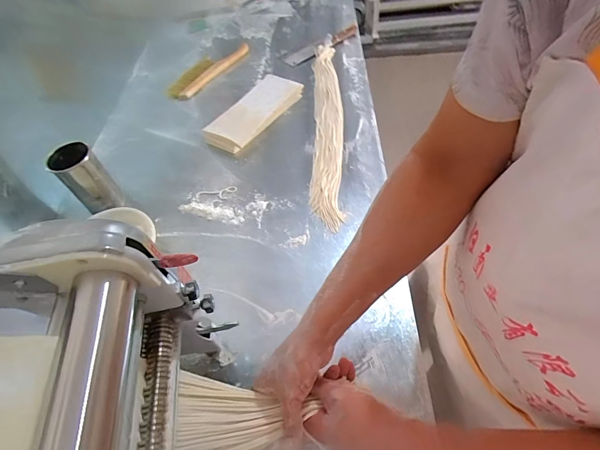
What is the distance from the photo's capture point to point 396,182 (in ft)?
1.248

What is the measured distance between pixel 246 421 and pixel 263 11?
5.123ft

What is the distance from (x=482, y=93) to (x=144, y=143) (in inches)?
36.69

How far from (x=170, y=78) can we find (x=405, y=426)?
137.1 cm

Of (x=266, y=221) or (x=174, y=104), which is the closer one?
(x=266, y=221)

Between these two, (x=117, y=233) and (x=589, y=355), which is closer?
(x=589, y=355)

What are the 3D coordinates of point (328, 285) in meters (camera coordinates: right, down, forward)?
(0.034, 0.073, 0.413)

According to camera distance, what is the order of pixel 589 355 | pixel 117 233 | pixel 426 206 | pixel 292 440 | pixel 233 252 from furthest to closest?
pixel 233 252 > pixel 292 440 > pixel 426 206 > pixel 117 233 > pixel 589 355

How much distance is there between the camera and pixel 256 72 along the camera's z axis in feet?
3.853

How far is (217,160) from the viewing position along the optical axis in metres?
0.933

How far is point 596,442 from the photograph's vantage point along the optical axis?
28.9 centimetres

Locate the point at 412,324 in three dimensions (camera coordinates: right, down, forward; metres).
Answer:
(0.198, 0.176, 0.609)

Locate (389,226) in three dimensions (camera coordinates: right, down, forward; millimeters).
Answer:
(101, 2, 387)

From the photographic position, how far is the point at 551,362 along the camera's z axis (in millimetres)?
289

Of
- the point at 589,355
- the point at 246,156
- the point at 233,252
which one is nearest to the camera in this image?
the point at 589,355

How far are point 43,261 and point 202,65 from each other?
103.5 centimetres

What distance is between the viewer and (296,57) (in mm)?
1218

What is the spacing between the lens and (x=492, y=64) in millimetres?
261

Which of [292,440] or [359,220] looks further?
[359,220]

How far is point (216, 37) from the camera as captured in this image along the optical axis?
1.371m

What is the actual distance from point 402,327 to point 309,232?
0.271 m

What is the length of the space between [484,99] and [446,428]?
0.323 metres

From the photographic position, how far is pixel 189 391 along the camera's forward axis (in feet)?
1.422
